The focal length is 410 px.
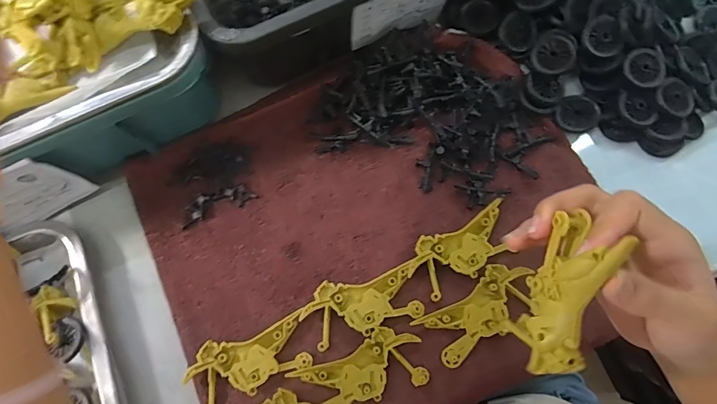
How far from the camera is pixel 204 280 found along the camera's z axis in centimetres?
36.5

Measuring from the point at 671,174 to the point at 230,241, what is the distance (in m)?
0.41

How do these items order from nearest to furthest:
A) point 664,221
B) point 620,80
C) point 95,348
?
point 664,221 → point 95,348 → point 620,80

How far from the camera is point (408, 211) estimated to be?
14.68 inches

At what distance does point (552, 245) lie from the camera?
0.24m

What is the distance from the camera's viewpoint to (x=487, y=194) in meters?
0.37

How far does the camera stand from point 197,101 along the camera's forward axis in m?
0.39

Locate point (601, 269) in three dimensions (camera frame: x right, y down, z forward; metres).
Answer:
(0.124, 0.034, 0.211)

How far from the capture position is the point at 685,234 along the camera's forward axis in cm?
22.6

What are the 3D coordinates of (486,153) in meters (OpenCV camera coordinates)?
(0.117, -0.044, 0.377)

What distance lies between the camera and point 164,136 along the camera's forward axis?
14.94 inches

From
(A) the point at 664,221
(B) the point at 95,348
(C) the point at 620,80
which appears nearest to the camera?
(A) the point at 664,221

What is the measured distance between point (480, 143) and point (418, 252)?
4.58 inches

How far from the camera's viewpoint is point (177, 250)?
0.37 m

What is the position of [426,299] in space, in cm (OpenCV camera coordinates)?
(5.8, 8.3, 35.3)

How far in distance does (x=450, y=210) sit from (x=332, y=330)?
148 millimetres

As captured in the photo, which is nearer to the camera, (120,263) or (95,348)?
(95,348)

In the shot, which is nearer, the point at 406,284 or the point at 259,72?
the point at 406,284

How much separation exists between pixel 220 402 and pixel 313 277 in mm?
124

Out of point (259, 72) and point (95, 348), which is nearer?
point (95, 348)

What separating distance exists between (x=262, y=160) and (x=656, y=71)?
1.195 feet

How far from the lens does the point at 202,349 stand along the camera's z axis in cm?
33.8

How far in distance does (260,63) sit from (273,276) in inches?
8.13
